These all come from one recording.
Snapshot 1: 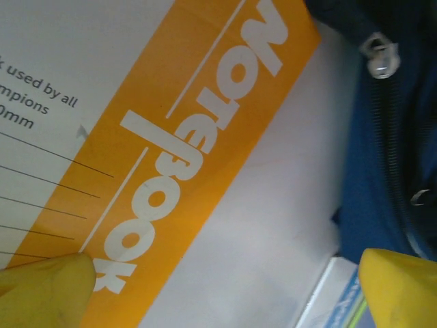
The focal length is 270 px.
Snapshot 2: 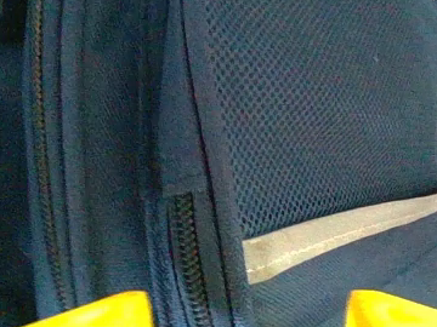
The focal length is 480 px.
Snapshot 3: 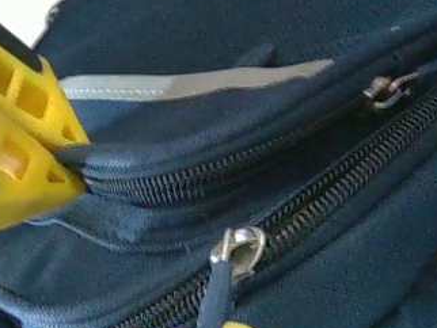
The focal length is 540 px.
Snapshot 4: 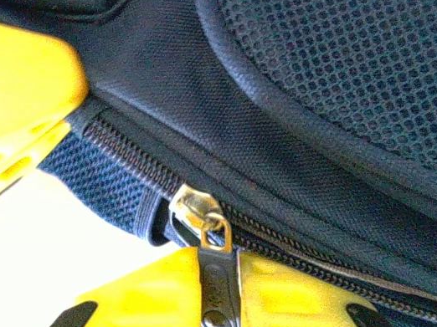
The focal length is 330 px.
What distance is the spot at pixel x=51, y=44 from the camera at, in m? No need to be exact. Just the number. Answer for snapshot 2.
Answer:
0.13
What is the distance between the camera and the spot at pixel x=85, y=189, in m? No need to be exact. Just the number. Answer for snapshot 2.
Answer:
0.14
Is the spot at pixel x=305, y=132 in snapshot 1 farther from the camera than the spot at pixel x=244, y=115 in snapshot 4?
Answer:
yes
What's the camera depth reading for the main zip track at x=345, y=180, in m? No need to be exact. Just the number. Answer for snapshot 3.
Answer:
0.13
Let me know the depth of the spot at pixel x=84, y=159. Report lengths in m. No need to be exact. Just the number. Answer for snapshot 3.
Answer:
0.15
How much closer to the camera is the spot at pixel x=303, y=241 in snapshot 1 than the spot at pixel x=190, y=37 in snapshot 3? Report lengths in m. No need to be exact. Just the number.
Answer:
0.03
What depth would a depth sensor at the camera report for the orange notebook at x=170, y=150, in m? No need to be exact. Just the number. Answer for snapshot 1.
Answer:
0.09
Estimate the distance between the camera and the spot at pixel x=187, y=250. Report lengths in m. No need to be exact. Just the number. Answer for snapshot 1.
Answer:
0.12
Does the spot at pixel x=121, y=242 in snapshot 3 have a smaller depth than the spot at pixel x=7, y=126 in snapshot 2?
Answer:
yes
